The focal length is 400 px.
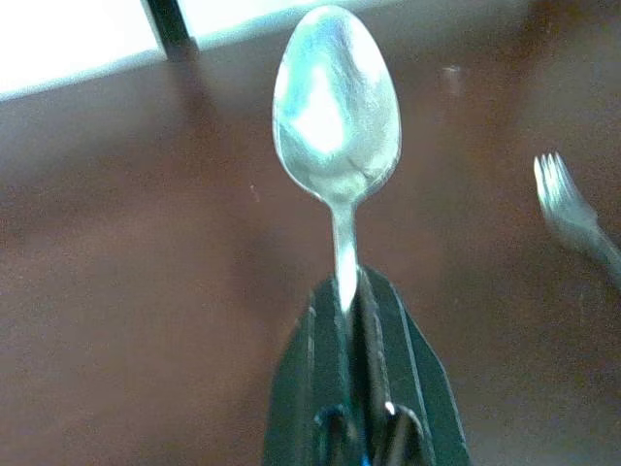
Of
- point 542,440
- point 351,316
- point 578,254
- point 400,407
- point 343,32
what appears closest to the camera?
point 400,407

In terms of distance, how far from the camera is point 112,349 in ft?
0.767

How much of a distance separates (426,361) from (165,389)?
0.602 feet

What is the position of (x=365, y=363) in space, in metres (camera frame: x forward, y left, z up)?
(0.079, -0.010, -0.026)

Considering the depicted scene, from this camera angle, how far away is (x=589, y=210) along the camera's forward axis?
26.8 cm

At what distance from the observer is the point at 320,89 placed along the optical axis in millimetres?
128

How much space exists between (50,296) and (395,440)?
0.279 meters

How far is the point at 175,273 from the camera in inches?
10.67

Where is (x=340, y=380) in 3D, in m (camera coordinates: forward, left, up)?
(0.070, -0.005, -0.026)

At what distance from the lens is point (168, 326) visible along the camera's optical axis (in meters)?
0.242

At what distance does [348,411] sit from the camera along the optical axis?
2.67 inches

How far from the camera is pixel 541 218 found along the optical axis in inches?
10.58

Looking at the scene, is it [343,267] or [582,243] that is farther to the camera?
[582,243]

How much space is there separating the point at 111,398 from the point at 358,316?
0.617ft

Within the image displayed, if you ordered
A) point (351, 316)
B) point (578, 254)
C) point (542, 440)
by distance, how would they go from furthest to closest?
point (578, 254), point (542, 440), point (351, 316)

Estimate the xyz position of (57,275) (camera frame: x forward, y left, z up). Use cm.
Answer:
(27.9, 18.2, -3.1)

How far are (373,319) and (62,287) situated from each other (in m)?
0.267

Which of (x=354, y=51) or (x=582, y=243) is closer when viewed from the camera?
(x=354, y=51)

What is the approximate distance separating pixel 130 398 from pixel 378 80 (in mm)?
201

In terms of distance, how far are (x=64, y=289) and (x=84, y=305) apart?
0.024m

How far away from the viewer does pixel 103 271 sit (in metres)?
0.277

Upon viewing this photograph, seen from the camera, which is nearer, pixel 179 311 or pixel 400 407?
pixel 400 407

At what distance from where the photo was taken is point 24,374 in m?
0.229
